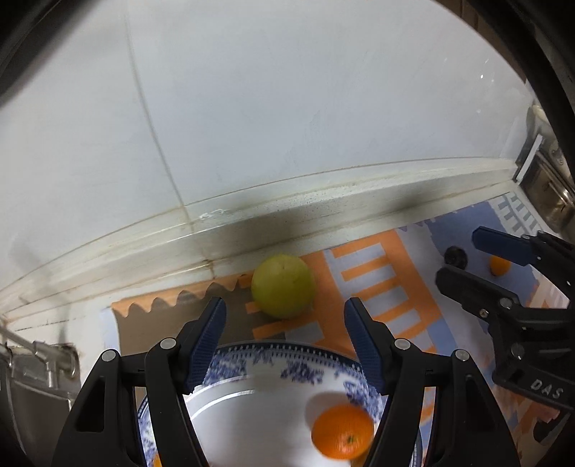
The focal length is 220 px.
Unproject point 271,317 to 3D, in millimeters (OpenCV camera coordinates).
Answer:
(-10, 59, 170)

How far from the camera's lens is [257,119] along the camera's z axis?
0.424ft

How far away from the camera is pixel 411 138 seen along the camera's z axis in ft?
0.587

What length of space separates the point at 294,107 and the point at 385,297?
0.555 feet

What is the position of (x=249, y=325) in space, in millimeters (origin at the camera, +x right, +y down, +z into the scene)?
(-28, 65, 165)

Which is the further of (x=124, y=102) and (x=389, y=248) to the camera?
(x=389, y=248)

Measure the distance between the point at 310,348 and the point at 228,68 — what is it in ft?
0.621

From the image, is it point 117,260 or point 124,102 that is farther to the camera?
point 117,260

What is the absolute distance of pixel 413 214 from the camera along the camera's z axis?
0.235m

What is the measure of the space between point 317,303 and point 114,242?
0.190m

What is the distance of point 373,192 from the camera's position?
205 mm

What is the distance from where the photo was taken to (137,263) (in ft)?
0.562

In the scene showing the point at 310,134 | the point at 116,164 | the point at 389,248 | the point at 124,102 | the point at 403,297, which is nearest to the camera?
the point at 124,102

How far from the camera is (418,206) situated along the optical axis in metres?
0.244

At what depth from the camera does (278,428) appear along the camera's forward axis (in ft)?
0.376

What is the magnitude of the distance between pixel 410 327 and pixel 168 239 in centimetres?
22.1

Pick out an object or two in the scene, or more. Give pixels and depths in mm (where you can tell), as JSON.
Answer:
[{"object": "small dark round fruit", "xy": [455, 255], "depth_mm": 175}, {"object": "orange", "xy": [342, 431]}, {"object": "blue-and-white bowl", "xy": [288, 354], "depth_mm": 142}, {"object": "tiled wall", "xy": [252, 125], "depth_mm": 132}, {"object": "green-yellow round fruit", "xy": [282, 286], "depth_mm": 152}, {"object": "desk", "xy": [93, 338]}]

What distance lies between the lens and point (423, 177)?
216 millimetres
